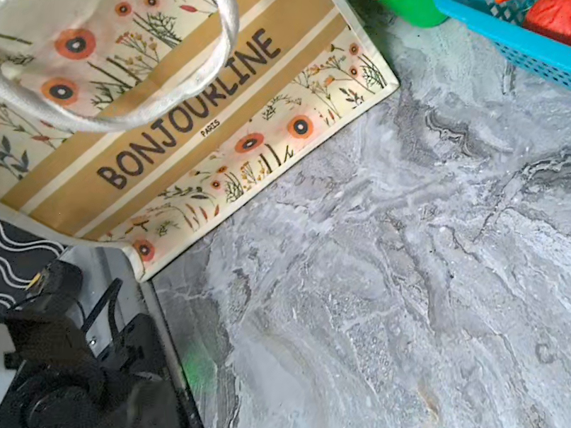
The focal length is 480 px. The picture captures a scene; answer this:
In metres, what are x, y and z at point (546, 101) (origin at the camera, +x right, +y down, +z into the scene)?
(0.233, -0.093, 0.379)

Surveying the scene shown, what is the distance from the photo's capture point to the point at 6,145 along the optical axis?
0.473 meters

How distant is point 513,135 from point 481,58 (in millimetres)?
99

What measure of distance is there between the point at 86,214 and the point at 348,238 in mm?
258

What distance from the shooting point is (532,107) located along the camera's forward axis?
0.385 m

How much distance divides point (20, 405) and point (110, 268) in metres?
0.256

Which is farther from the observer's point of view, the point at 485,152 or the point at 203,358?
the point at 203,358

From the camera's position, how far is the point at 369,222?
45.2 cm

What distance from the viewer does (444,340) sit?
1.195 feet

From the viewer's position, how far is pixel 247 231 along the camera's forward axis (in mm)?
550

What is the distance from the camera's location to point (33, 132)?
470 millimetres

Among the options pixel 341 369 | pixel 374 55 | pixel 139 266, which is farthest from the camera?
pixel 139 266

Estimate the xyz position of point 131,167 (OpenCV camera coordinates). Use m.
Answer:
(-0.139, -0.046, 0.510)

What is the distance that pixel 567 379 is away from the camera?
0.299m

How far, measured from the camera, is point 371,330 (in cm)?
40.9

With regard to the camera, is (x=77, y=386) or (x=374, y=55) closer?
(x=77, y=386)

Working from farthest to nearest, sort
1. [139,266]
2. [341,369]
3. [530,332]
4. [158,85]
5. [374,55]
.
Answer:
[139,266], [374,55], [158,85], [341,369], [530,332]

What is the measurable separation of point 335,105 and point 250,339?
0.761 ft

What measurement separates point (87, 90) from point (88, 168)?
8.2 cm

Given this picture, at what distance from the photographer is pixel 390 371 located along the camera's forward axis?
1.260 feet

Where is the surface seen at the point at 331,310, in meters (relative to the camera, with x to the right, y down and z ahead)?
(0.045, 0.079, 0.442)

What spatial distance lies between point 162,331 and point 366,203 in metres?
0.251

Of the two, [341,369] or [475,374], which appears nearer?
[475,374]
